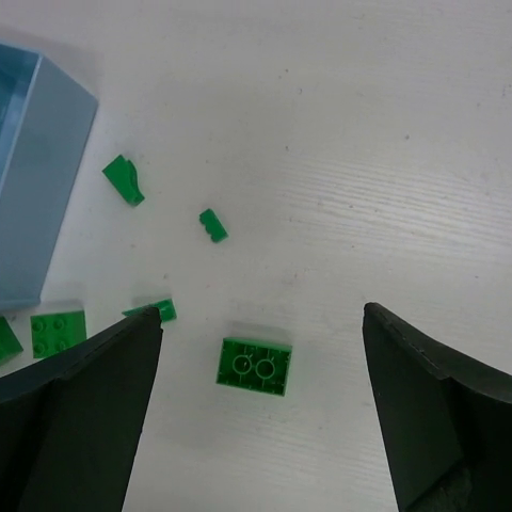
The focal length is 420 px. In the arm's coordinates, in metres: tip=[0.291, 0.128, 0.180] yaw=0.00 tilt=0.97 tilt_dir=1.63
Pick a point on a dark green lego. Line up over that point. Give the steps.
Dark green lego: pixel (254, 365)
Where the gripper would land: (289, 305)
Offset right in the picture ≈ -0.024 m
Offset up in the picture ≈ -0.040 m
Picture right, in the arm's axes = (cos(yaw), sin(yaw)) = (cos(0.00), sin(0.00)) = (1.000, 0.000)
Picture up, in the arm's axes = (-sin(yaw), cos(yaw)) = (0.000, 1.000)
Move = offset right × picture right + offset up × picture up = -0.024 × (1.000, 0.000) + (-0.040) × (0.000, 1.000) = (-0.024, -0.040) m
Target = tip + move = (0.291, 0.128) + (-0.024, -0.040) = (0.267, 0.088) m
Distance to move = √((-0.024)² + (-0.040)²) = 0.047 m
Lined up before the move (within 0.02 m)? 0.047 ≥ 0.02, so no
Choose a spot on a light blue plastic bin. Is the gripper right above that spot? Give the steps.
Light blue plastic bin: pixel (14, 168)
Where the gripper would land: (289, 305)
Offset right in the picture ≈ -0.163 m
Offset up in the picture ≈ 0.086 m
Picture right, in the arm's axes = (cos(yaw), sin(yaw)) = (cos(0.00), sin(0.00)) = (1.000, 0.000)
Picture up, in the arm's axes = (-sin(yaw), cos(yaw)) = (0.000, 1.000)
Move = offset right × picture right + offset up × picture up = -0.163 × (1.000, 0.000) + 0.086 × (0.000, 1.000) = (-0.163, 0.086) m
Target = tip + move = (0.291, 0.128) + (-0.163, 0.086) = (0.128, 0.214) m
Distance to move = √((-0.163)² + 0.086²) = 0.184 m
Lined up (within 0.02 m)? 0.184 ≥ 0.02, so no
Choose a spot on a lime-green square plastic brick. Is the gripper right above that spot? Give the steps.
Lime-green square plastic brick: pixel (57, 333)
Where the gripper would land: (289, 305)
Offset right in the picture ≈ -0.166 m
Offset up in the picture ≈ -0.018 m
Picture right, in the arm's axes = (cos(yaw), sin(yaw)) = (cos(0.00), sin(0.00)) = (1.000, 0.000)
Picture up, in the arm's axes = (-sin(yaw), cos(yaw)) = (0.000, 1.000)
Move = offset right × picture right + offset up × picture up = -0.166 × (1.000, 0.000) + (-0.018) × (0.000, 1.000) = (-0.166, -0.018) m
Target = tip + move = (0.291, 0.128) + (-0.166, -0.018) = (0.125, 0.110) m
Distance to move = √((-0.166)² + (-0.018)²) = 0.167 m
Lined up (within 0.02 m)? 0.167 ≥ 0.02, so no
